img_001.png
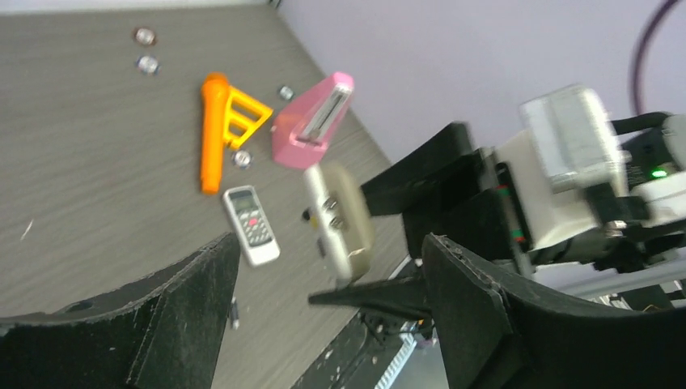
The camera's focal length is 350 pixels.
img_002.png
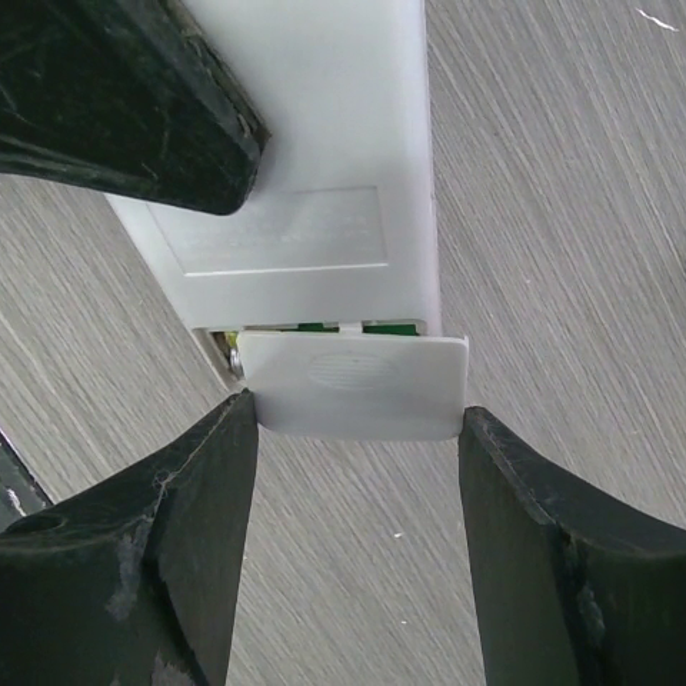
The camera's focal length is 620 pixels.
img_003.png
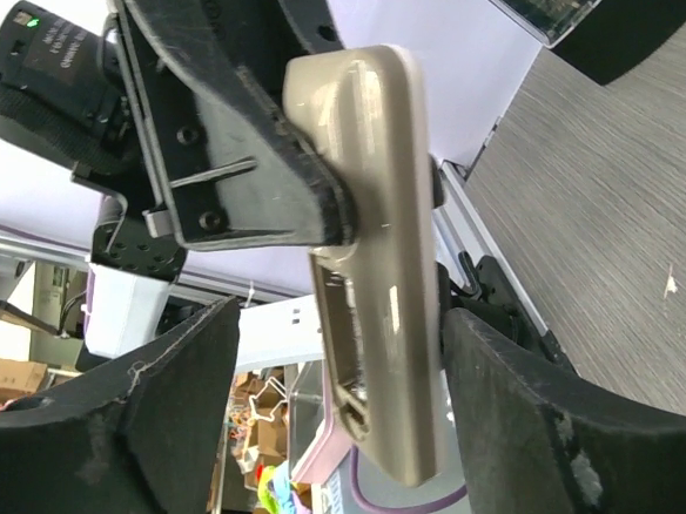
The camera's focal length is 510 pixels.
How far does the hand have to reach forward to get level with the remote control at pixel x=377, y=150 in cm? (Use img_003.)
approx. 1.2 centimetres

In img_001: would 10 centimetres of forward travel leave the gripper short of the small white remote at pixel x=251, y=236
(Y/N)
Y

